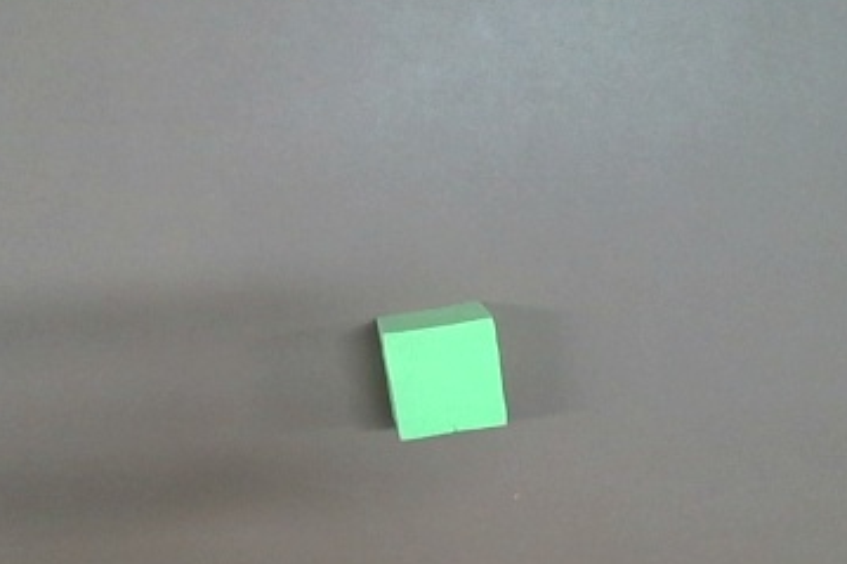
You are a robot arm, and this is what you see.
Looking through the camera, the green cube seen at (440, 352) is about 19 inches away.
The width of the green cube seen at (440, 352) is 2 inches.
